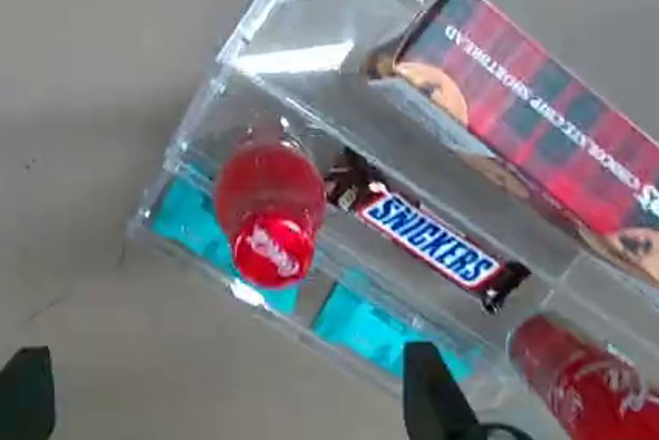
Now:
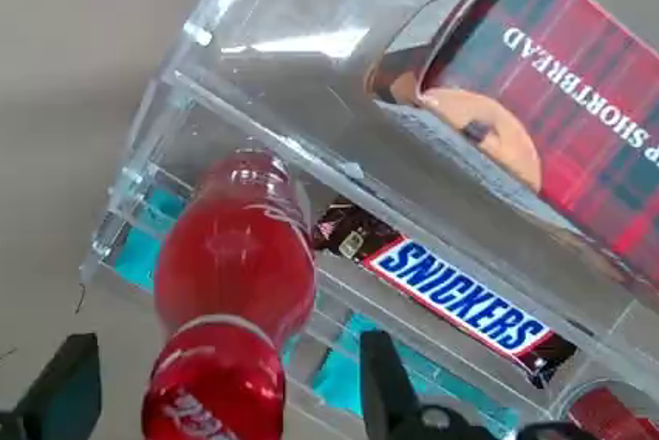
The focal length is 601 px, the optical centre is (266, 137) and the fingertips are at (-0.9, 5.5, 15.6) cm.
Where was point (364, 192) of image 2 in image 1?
[358, 150]
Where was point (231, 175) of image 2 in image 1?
[262, 138]
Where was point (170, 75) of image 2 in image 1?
[223, 58]
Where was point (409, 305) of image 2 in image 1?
[391, 248]
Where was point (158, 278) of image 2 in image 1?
[220, 195]
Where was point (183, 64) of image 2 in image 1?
[234, 53]
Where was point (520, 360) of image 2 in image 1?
[476, 291]
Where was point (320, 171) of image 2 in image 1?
[328, 132]
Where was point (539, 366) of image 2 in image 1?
[491, 296]
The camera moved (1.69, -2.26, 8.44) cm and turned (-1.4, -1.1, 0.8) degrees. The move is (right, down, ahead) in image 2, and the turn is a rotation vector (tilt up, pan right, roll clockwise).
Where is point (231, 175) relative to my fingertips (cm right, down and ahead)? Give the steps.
In image 1: (262, 138)
Lens distortion: small
Corrected for the turn = (262, 138) rotated by (1.4, 1.1, -0.8) degrees = (273, 123)
Disparity in y = 123 - 175 = -52 px
Pixels from centre = 123 - 137 = -14 px
Depth = (focal length * move down - pixels from centre * move ahead) / disparity = (601 * (-2.26) - (-14) * 8.44) / (-52) = (-1358.26 - (-118.16)) / (-52) = -1240.1 / (-52) = 23.8 cm
Right of the camera = (x - centre x) * depth / focal length = (231 - 266) * 23.8 / 601 = -1.4 cm
Down from the camera = (y - centre y) * depth / focal length = (175 - 137) * 23.8 / 601 = 1.5 cm
From the fingertips = (right, down, depth) - fingertips = (-1.4, 1.5, 23.8) - (-0.9, 5.5, 15.6) = (-0.5, -4.0, 8.2) cm
Is that point where the fingertips would close? no
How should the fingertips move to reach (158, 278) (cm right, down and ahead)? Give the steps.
In image 1: (220, 195)
Lens distortion: small
Corrected for the turn = (220, 195) rotated by (1.4, 1.1, -0.8) degrees = (232, 181)
Disparity in y = 181 - 278 = -97 px
Pixels from centre = 181 - 137 = 44 px
Depth = (focal length * move down - pixels from centre * move ahead) / disparity = (601 * (-2.26) - 44 * 8.44) / (-97) = (-1358.26 - 371.36) / (-97) = -1729.62 / (-97) = 17.8 cm
Right of the camera = (x - centre x) * depth / focal length = (158 - 266) * 17.8 / 601 = -3.2 cm
Down from the camera = (y - centre y) * depth / focal length = (278 - 137) * 17.8 / 601 = 4.2 cm
From the fingertips = (right, down, depth) - fingertips = (-3.2, 4.2, 17.8) - (-0.9, 5.5, 15.6) = (-2.3, -1.3, 2.2) cm
Is that point where the fingertips would close? no
